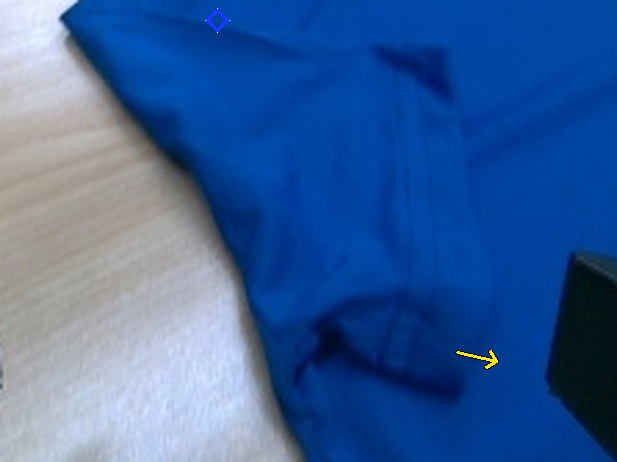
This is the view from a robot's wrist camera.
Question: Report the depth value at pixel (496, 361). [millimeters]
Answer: 159 millimeters.

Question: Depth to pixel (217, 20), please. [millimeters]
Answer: 212 millimeters.

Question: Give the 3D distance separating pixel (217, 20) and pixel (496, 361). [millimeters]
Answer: 144 millimeters.

